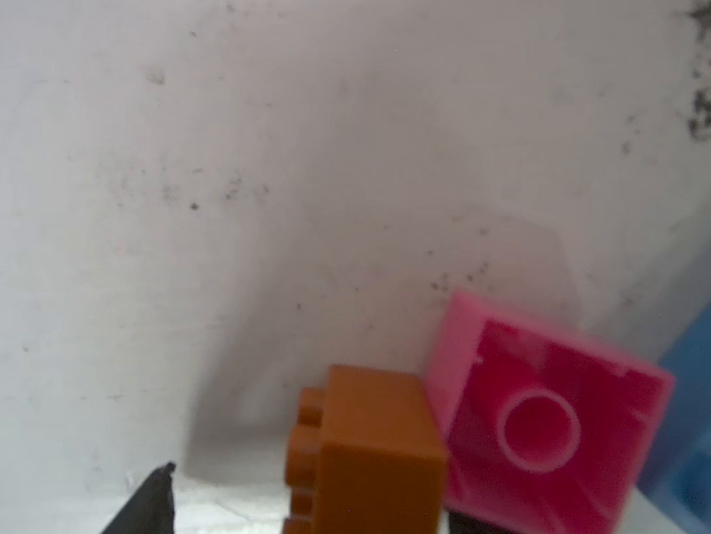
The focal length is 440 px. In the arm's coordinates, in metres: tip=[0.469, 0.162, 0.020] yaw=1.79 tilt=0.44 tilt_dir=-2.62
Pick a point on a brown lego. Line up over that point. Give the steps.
Brown lego: pixel (367, 455)
Going straight down, the gripper lands at: (307, 488)
Error right in the picture ≈ 0.013 m
Error up in the picture ≈ 0.022 m
Picture right, in the arm's axes = (cos(yaw), sin(yaw)) = (cos(1.79), sin(1.79)) = (-0.217, 0.976)
Picture up, in the arm's axes = (-sin(yaw), cos(yaw)) = (-0.976, -0.217)
Move = error right · picture right + error up · picture up = 0.013 · (-0.217, 0.976) + 0.022 · (-0.976, -0.217) = (-0.024, 0.008) m
Target = tip + move = (0.469, 0.162) + (-0.024, 0.008) = (0.445, 0.170) m
Length of the move = √((-0.024)² + 0.008²) = 0.025 m
Lined up to begin with (within 0.02 m)? 0.025 ≥ 0.02, so no
